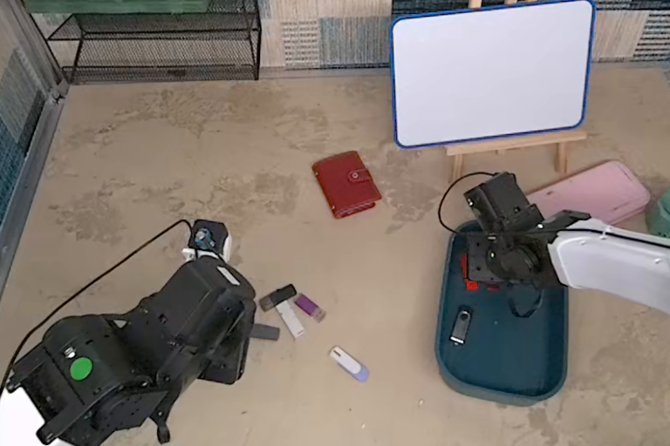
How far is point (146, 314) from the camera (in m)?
0.52
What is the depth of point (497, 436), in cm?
83.3
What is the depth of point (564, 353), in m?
0.83
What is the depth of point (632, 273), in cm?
58.7
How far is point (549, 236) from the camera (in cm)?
68.7
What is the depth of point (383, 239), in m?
1.02
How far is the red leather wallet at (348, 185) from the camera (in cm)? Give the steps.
Opposite edges: (333, 154), (364, 216)
Actual size ~ 11.9 cm
Size in pixels = sqrt((364 - 333)**2 + (216 - 154)**2) = 69 px
Focal length ~ 660 px
Depth = focal length * actual size / size in pixels = 660 * 11.9 / 69 = 113.8 cm
